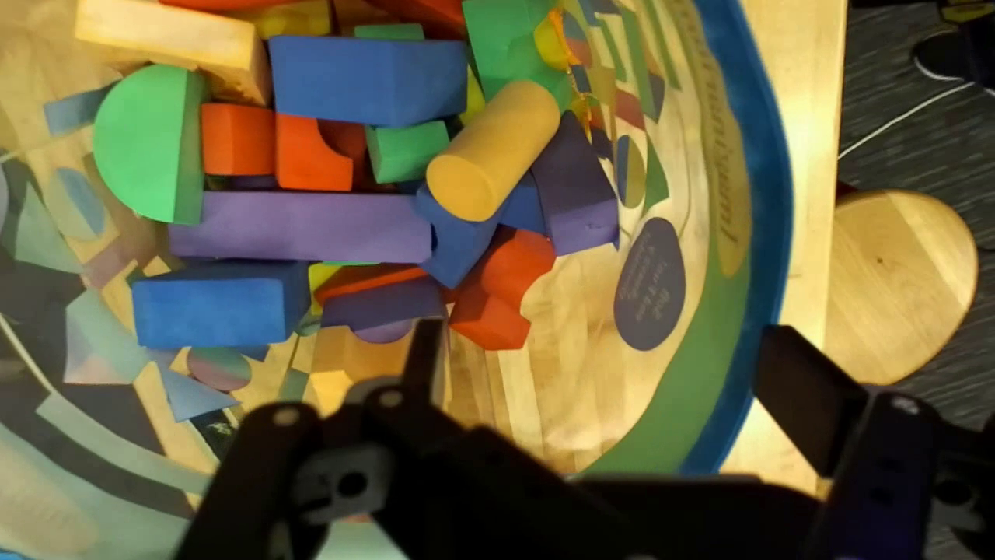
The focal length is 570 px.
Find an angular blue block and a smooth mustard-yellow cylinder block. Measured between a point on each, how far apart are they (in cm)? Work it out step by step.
Angular blue block: pixel (354, 80), depth ≈ 27.2 cm
Smooth mustard-yellow cylinder block: pixel (478, 168), depth ≈ 26.4 cm
Gap in the image plane ≈ 7.4 cm
Depth gap = 27.2 − 26.4 = 0.8 cm
Total distance = √(gap in the image plane² + depth gap²) = √(7.4² + 0.8²) = 7.4 cm
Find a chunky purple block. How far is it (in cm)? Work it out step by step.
Position in the image: (277, 226)
Edges: (299, 260), (301, 192)
Span in the image = √((301 − 299)² + (260 − 192)²) = 68 px
True span ≈ 3.8 cm
Distance = focal length × true span ÷ span in the image = 570 × 3.8 ÷ 68 = 31.9 cm
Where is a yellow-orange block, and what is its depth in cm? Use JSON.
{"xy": [136, 32], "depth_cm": 26.6}
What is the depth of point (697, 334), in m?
0.210
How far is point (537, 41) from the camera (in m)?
0.320
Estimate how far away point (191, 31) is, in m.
0.271
